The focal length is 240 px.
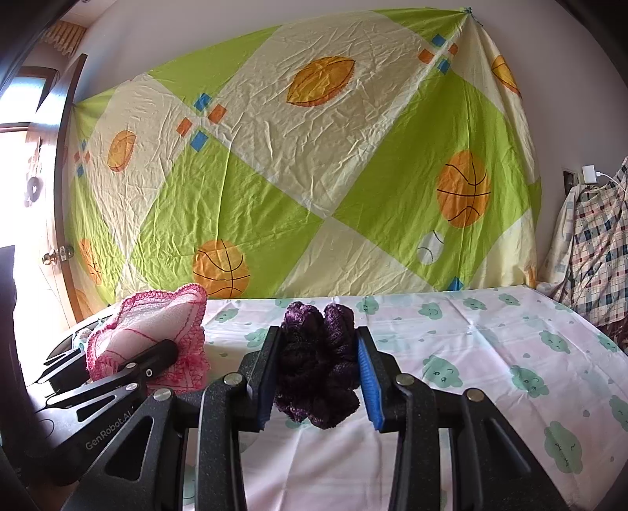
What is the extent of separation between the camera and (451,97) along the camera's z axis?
13.65 inches

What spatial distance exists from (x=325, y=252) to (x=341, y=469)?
395 millimetres

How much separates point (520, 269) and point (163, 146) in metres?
0.868

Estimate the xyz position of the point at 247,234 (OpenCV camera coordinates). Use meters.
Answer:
(-0.140, -0.072, 0.470)

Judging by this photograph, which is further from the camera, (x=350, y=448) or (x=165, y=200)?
(x=165, y=200)

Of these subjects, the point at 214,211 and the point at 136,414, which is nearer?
the point at 136,414

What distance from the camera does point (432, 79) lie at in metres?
0.336

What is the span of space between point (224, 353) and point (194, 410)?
28.9cm

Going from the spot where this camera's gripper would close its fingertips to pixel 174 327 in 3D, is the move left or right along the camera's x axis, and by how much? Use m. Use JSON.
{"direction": "left", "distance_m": 0.095}

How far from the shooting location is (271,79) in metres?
0.373

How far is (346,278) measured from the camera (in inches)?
19.78

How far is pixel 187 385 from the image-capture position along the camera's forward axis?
5.28 inches

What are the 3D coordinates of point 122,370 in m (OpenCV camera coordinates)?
(-0.110, 0.056, 0.094)

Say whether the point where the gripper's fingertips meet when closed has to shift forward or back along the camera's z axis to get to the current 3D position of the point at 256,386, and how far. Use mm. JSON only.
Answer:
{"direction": "back", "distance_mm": 56}

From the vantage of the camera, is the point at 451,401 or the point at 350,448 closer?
the point at 451,401

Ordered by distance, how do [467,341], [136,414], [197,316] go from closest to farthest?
[136,414] → [197,316] → [467,341]

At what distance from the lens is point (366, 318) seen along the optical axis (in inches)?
15.82

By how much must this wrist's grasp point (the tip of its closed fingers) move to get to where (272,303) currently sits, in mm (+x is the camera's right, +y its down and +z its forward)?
(-96, 33, 374)

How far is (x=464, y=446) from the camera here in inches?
1.88

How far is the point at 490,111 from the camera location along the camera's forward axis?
0.334 m

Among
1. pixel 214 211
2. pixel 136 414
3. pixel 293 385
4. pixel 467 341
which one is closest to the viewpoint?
pixel 136 414

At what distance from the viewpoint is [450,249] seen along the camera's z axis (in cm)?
44.4

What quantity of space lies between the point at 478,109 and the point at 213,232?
64.0cm

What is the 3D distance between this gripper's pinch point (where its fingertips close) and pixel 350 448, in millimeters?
119

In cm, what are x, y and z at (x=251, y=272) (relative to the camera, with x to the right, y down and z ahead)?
(-14.0, 0.4, 50.5)

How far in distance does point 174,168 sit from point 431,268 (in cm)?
60.5

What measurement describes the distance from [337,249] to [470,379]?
0.343m
